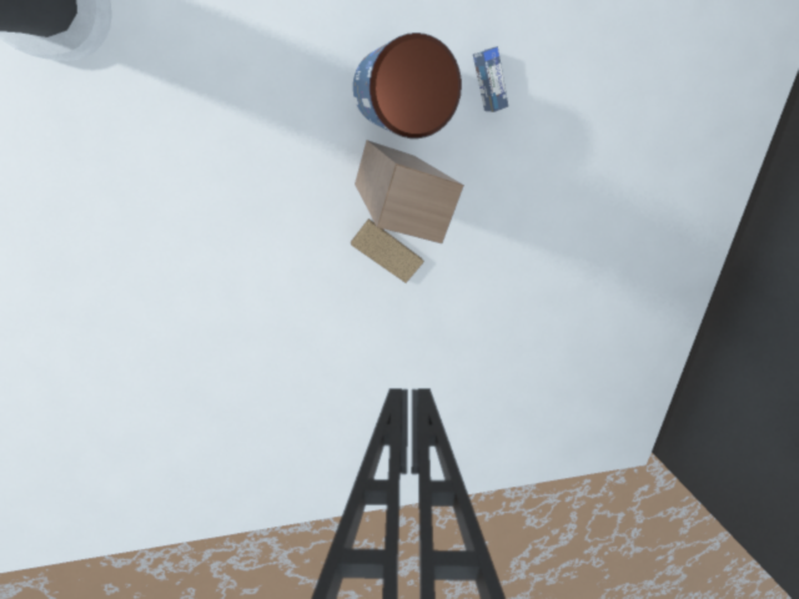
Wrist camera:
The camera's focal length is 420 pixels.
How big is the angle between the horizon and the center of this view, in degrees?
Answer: 61°
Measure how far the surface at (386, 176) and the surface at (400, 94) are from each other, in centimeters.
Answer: 5.5 centimetres
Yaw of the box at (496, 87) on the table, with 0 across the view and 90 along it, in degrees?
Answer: 71°
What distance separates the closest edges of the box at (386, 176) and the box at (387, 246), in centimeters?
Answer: 3.0 centimetres
